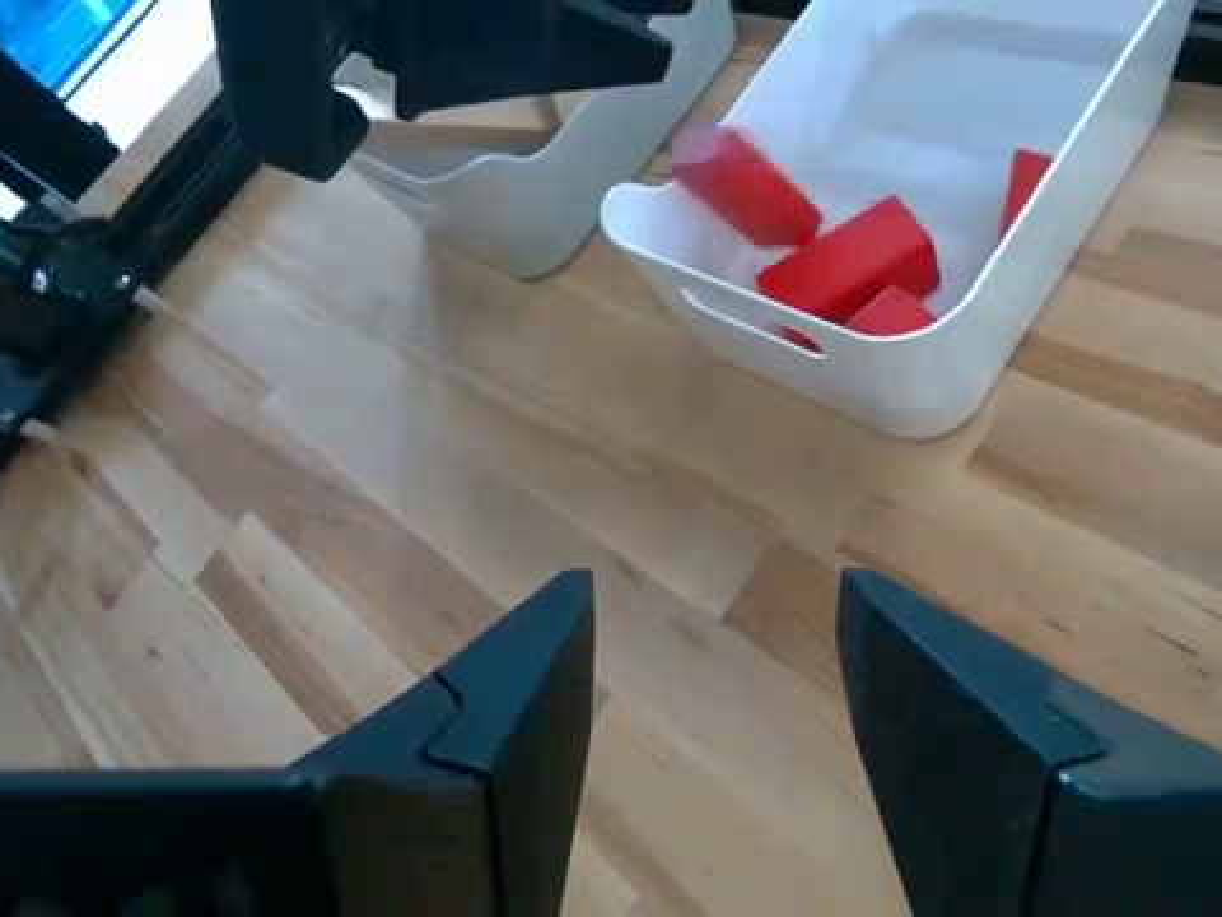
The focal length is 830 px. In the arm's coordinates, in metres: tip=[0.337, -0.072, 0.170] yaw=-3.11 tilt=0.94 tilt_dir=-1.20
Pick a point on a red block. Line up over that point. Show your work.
Red block: at (724, 169)
Going straight down, the gripper lands at: (932, 784)
Offset right in the picture ≈ -0.033 m
Offset up in the picture ≈ 0.214 m
Picture right, in the arm's axes = (cos(yaw), sin(yaw)) = (cos(-3.11), sin(-3.11)) = (-1.000, -0.032)
Picture up, in the arm's axes = (-sin(yaw), cos(yaw)) = (0.032, -1.000)
Move = offset right * picture right + offset up * picture up = -0.033 * (-1.000, -0.032) + 0.214 * (0.032, -1.000) = (0.040, -0.213) m
New position = tip + move = (0.337, -0.072) + (0.040, -0.213) = (0.377, -0.285) m
Length of the move = sqrt(0.040^2 + (-0.213)^2) = 0.217 m
Lined up to begin with (within 0.02 m)? 0.217 >= 0.02, so no
